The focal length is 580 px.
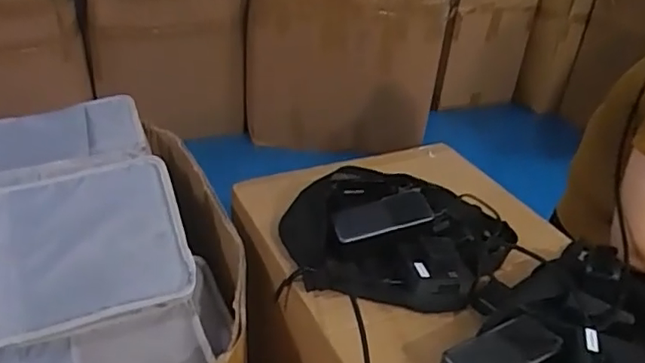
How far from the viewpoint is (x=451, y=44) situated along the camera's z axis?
100.93 inches

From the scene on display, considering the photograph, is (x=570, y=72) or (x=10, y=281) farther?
(x=570, y=72)

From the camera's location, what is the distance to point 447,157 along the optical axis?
0.991 metres

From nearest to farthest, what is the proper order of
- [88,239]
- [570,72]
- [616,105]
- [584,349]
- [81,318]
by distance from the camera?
1. [584,349]
2. [81,318]
3. [88,239]
4. [616,105]
5. [570,72]

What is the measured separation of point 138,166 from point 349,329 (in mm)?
383

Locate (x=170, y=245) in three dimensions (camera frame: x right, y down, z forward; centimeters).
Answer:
(-20.1, 8.4, 75.5)

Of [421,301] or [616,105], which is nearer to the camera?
[421,301]

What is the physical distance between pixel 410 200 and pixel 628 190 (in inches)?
11.63

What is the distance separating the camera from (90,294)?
2.313 feet

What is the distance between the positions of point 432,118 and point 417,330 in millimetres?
2187

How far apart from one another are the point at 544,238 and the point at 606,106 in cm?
28.0

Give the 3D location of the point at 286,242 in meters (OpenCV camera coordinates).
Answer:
(-0.049, 0.082, 0.781)

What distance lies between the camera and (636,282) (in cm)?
68.1

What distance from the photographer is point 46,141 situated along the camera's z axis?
1002 millimetres

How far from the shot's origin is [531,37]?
2.632m

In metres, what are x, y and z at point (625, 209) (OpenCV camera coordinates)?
(0.407, 0.037, 0.811)

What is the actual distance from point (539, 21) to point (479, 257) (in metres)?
2.064

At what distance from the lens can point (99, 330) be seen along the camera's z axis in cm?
69.5

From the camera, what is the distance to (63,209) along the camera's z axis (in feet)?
2.557

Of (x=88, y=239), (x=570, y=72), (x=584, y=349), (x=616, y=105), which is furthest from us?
(x=570, y=72)

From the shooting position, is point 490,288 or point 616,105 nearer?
point 490,288

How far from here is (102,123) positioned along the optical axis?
39.68 inches

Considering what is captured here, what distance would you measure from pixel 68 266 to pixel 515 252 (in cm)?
58.5
